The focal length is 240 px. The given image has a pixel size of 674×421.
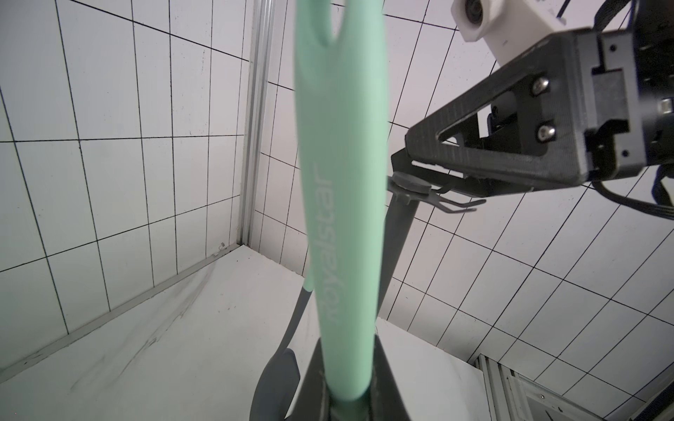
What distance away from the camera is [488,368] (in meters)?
0.54

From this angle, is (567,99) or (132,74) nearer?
(567,99)

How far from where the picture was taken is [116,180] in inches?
15.69

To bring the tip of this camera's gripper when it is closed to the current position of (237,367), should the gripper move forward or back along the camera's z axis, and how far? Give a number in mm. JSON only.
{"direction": "forward", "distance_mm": 311}

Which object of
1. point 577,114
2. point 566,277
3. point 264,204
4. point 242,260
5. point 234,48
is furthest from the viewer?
point 264,204

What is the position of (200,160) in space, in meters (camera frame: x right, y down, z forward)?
(-0.337, -0.109, 0.537)

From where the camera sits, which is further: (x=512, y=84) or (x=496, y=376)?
(x=496, y=376)

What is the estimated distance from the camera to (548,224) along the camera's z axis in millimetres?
447

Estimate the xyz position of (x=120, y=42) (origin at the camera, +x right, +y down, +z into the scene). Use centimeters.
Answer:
(-33.1, -23.0, 34.1)

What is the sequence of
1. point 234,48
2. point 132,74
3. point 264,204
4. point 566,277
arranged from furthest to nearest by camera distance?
1. point 264,204
2. point 234,48
3. point 566,277
4. point 132,74

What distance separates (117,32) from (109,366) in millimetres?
459

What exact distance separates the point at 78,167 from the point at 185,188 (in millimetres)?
182

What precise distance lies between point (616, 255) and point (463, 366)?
1.166 feet

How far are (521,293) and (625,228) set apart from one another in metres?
0.20

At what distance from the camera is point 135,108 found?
38.7 cm

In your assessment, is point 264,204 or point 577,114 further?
point 264,204

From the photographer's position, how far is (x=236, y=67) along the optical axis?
0.53m

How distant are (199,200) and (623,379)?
98.6 cm

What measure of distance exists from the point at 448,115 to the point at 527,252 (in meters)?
0.48

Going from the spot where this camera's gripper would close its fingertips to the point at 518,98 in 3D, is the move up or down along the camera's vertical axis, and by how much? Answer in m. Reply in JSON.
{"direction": "up", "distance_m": 0.106}

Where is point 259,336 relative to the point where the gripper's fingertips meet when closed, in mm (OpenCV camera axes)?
(-175, 179, 369)

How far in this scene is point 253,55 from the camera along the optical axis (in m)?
0.55

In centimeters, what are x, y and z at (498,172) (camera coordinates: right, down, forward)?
(7.5, -1.8, 11.8)

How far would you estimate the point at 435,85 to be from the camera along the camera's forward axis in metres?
0.45

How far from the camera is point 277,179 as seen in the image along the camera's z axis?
2.116 ft

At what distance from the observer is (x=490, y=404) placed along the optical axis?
0.47 meters

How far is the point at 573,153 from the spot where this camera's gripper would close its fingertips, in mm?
125
